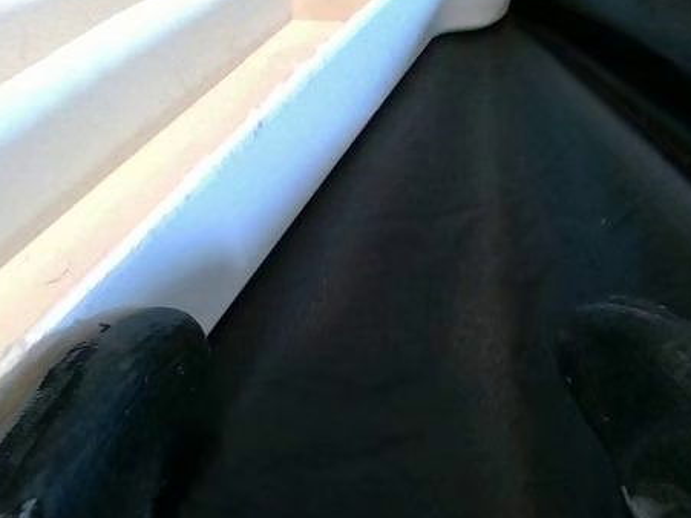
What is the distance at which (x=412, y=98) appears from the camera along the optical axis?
19.5cm

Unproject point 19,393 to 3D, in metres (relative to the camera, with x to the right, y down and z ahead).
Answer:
(-0.039, 0.016, 0.071)

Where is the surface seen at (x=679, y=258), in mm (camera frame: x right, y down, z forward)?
(73, 0, 134)

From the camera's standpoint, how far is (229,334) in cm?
11.8

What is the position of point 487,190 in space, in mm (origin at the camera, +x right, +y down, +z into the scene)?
(37, -17, 158)

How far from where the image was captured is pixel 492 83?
0.20 metres

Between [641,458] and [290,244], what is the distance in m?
0.09

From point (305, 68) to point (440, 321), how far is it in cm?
5.5

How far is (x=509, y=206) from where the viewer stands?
0.15 meters

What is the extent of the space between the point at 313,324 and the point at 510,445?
4.4 cm

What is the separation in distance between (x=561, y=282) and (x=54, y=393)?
103 mm

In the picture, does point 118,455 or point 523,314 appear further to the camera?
point 523,314

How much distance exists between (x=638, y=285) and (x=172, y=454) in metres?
0.10

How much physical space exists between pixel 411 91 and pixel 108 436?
0.530ft

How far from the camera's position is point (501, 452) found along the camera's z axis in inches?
3.91

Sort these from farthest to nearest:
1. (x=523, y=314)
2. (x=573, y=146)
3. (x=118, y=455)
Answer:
1. (x=573, y=146)
2. (x=523, y=314)
3. (x=118, y=455)

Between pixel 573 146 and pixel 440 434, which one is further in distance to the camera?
pixel 573 146

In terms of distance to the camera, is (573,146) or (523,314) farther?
(573,146)

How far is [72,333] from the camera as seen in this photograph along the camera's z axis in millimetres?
78

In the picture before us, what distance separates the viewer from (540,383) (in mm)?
110

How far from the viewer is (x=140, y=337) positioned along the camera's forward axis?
0.08m

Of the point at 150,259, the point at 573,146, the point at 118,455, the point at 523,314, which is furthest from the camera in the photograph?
the point at 573,146

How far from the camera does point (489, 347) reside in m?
0.12
